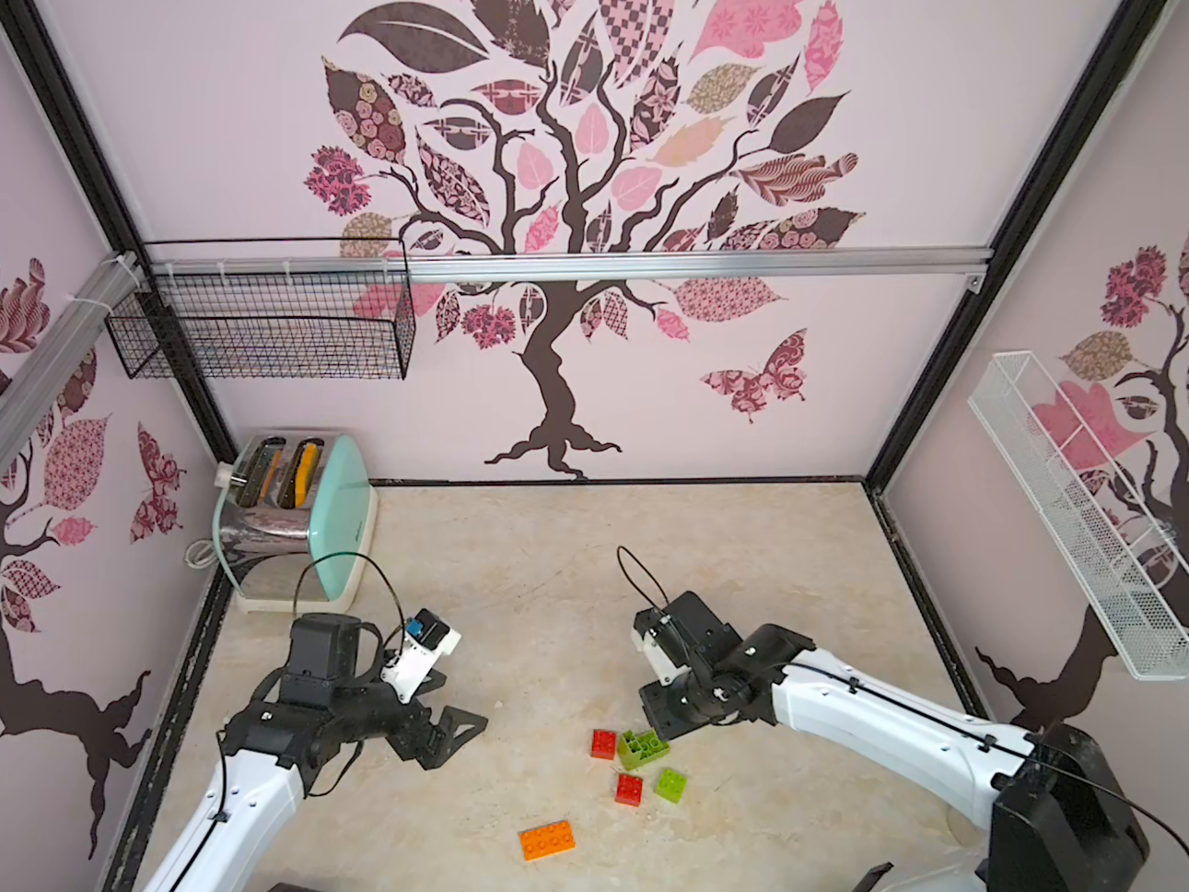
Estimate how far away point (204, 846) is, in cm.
47.4
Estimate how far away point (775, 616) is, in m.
1.056
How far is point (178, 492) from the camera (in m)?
1.062
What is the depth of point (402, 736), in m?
0.697
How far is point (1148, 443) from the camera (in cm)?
73.3
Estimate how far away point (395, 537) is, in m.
1.161
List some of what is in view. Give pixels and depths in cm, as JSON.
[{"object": "small green lego brick", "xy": [672, 785], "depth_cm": 86.6}, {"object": "white wire shelf", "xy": [1081, 511], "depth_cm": 82.1}, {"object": "red lego brick", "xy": [630, 790], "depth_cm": 85.9}, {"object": "orange long lego brick", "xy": [548, 839], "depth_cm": 83.0}]
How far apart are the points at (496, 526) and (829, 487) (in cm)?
61.7
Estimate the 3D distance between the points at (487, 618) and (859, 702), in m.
0.621
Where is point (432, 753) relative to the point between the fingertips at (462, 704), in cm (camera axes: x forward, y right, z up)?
-9.4, -2.2, -2.8
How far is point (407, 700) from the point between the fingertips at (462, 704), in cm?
10.6
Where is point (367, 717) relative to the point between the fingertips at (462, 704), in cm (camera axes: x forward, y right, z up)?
-11.7, -8.4, 1.5
